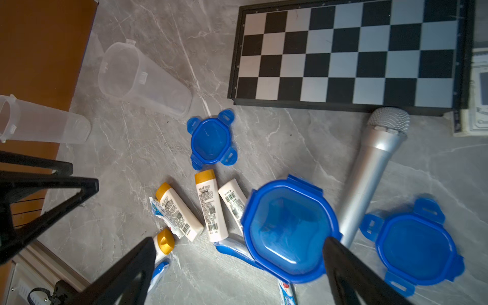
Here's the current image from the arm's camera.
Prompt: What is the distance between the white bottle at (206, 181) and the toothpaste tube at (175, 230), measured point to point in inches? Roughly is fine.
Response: Approximately 4 inches.

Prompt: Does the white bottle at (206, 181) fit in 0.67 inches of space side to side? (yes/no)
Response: No.

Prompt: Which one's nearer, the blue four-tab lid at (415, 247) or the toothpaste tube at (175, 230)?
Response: That would be the blue four-tab lid.

